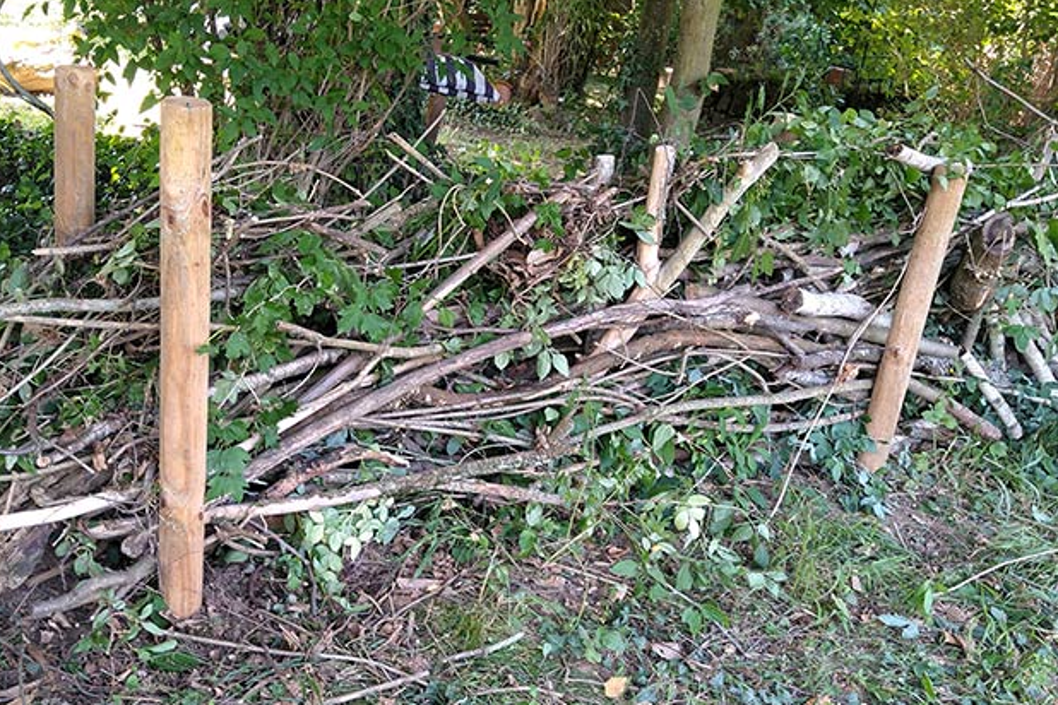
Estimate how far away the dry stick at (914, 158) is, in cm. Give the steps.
Opposite edges: (890, 149), (943, 166)
True size ≈ 19.9 cm
Size in the image = sqrt((943 - 890)^2 + (166 - 149)^2) = 56 px
Focal length ≈ 1040 px
Depth = focal length * true size / size in the image = 1040 * 19.9 / 56 = 369.6 cm
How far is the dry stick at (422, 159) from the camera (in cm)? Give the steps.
Opposite edges: (389, 133), (447, 181)
True size ≈ 24.4 cm
Size in the image = sqrt((447 - 389)^2 + (181 - 133)^2) = 75 px
Depth = focal length * true size / size in the image = 1040 * 24.4 / 75 = 338.3 cm
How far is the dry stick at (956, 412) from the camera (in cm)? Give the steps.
Opposite edges: (909, 381), (1001, 439)
True size ≈ 43.9 cm
Size in the image = sqrt((1001 - 909)^2 + (439 - 381)^2) = 109 px
Depth = focal length * true size / size in the image = 1040 * 43.9 / 109 = 418.9 cm
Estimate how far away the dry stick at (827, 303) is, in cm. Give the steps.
Opposite edges: (782, 300), (871, 309)
True size ≈ 33.3 cm
Size in the image = sqrt((871 - 782)^2 + (309 - 300)^2) = 89 px
Depth = focal length * true size / size in the image = 1040 * 33.3 / 89 = 389.1 cm
